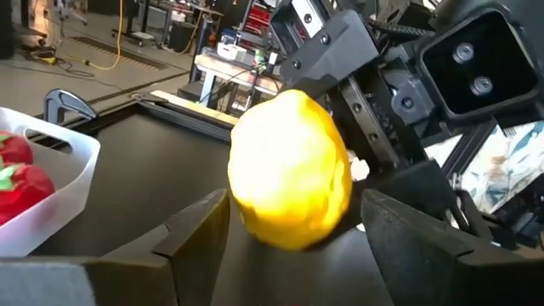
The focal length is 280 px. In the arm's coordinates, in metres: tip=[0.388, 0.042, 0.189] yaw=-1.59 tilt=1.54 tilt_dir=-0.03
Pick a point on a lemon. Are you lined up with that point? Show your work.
Lemon: at (290, 170)
Spot straight below the gripper: (299, 203)
Error right in the image ≈ -0.009 m
Error up in the image ≈ -0.005 m (measured in the arm's xy plane; from this camera angle, the point appears above the landing spot)
Image right, in the arm's axes = (cos(yaw), sin(yaw)) = (cos(-1.59), sin(-1.59)) = (-0.019, -1.000)
Image up, in the arm's axes = (-sin(yaw), cos(yaw)) = (1.000, -0.019)
Move = error right × image right + error up × image up = -0.009 × (-0.019, -1.000) + (-0.005) × (1.000, -0.019) = (-0.005, 0.009) m
Target = tip + move = (0.388, 0.042) + (-0.005, 0.009) = (0.383, 0.051) m
Distance to move = √((-0.005)² + 0.009²) = 0.010 m
Lined up (within 0.02 m)? 0.010 < 0.02, so yes
